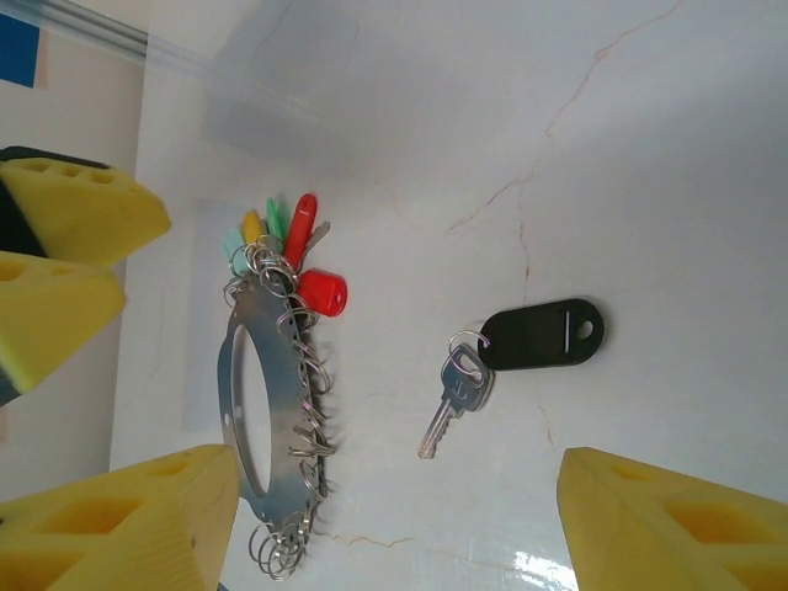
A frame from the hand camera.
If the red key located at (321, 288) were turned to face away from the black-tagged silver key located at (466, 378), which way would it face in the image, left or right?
left

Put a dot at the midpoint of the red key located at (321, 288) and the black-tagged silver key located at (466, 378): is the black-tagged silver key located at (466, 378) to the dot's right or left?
right

